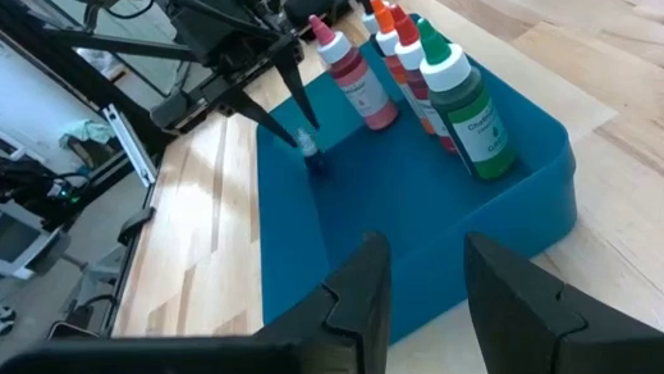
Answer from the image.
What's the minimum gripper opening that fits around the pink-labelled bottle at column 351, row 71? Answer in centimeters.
3.2 centimeters
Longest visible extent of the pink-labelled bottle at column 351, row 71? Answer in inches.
4.7 inches
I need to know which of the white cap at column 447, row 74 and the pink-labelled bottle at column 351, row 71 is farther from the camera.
the pink-labelled bottle
